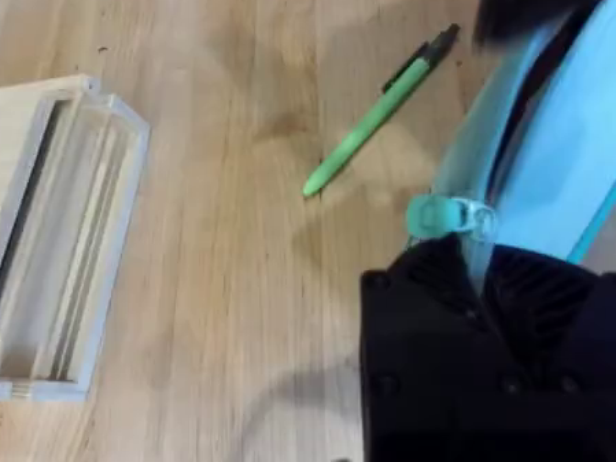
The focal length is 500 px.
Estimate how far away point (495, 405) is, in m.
0.106
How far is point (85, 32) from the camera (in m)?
0.411
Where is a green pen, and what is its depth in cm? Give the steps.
Position in the image: (432, 50)
Opposite edges: (304, 191), (456, 25)
Apparent size = √((456 − 304)² + (191 − 25)²) = 225 px
Actual size ≈ 14.7 cm
Distance = focal length × actual size ÷ apparent size = 500 × 14.7 ÷ 225 = 32.7 cm
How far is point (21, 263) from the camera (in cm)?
28.3
